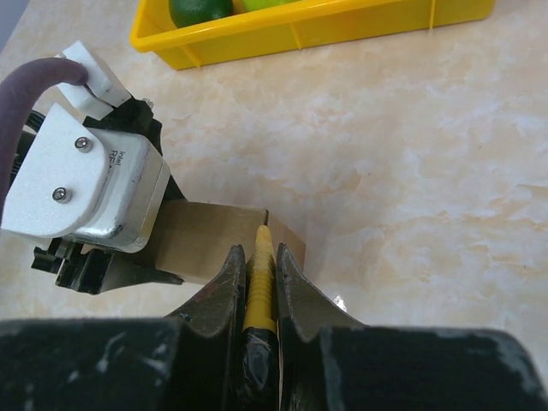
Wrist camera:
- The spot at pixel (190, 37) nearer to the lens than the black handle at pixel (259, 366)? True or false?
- False
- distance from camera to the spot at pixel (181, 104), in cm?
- 39.9 centimeters
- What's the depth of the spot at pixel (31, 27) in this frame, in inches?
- 23.0 inches
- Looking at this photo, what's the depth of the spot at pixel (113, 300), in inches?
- 13.9 inches
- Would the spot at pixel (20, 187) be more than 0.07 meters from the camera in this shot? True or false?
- True
